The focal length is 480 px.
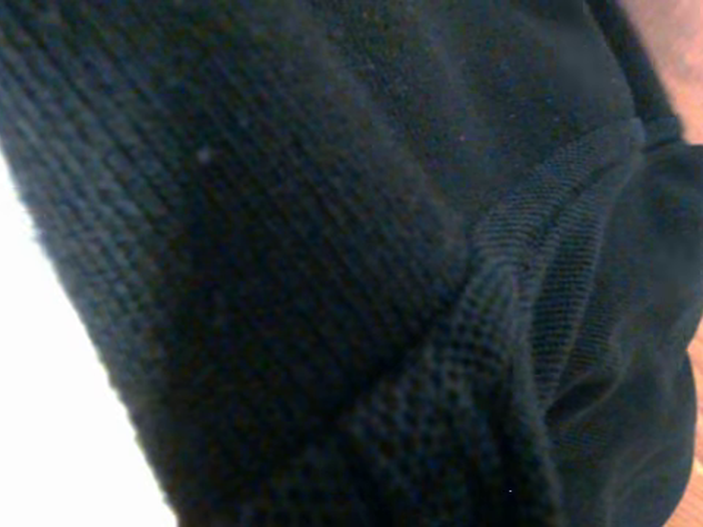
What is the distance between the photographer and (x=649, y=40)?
0.659ft

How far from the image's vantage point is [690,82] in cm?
20.3

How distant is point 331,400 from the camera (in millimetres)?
59

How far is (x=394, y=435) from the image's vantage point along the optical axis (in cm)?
5.6

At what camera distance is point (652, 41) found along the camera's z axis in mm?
201

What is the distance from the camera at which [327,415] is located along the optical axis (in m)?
0.058

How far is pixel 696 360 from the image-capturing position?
0.211 metres
